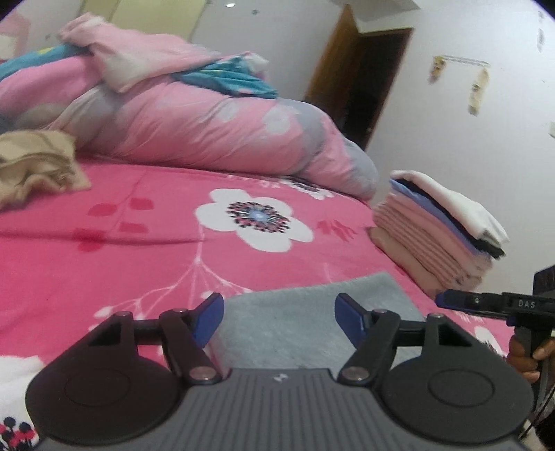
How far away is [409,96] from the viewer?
1664mm

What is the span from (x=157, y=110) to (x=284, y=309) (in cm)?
51.3

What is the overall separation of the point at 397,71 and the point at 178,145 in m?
2.165

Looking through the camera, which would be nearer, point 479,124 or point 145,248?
point 145,248

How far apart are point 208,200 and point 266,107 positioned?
39.0cm

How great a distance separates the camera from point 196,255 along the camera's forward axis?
0.340 metres

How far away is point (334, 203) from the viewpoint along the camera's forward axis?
0.852 meters

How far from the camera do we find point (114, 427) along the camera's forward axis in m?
0.034

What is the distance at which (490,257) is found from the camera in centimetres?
49.3

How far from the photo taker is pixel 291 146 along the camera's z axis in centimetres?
75.7

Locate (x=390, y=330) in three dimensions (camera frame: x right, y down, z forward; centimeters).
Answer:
(4.1, 3.4, 8.5)

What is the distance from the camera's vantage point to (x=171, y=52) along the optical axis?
0.514 meters

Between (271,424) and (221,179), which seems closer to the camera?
(271,424)

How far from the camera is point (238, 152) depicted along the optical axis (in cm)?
65.1

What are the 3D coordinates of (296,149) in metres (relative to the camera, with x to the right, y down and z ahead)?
(0.052, -0.275, 0.775)

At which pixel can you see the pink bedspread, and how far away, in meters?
(103, 277), 0.231 meters

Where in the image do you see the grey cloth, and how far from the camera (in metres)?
(295,318), 0.212 metres

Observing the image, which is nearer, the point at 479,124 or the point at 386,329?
the point at 386,329

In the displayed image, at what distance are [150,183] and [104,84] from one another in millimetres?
262
